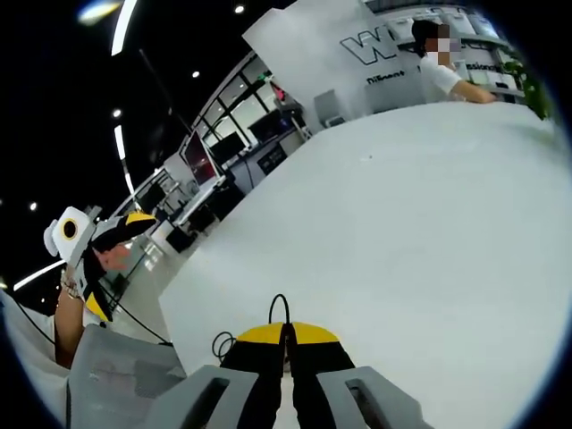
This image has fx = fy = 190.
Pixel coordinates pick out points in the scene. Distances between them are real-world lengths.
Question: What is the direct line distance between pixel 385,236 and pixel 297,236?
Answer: approximately 16 cm

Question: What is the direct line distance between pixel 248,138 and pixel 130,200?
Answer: approximately 394 cm

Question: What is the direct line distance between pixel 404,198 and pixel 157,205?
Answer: approximately 409 cm

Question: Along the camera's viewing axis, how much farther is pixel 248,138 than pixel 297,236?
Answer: approximately 344 cm

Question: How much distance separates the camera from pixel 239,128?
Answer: approximately 369 cm

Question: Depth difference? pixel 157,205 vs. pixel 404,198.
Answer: approximately 292 cm

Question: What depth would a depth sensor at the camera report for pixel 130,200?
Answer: approximately 410 cm

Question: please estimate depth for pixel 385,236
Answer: approximately 22 cm

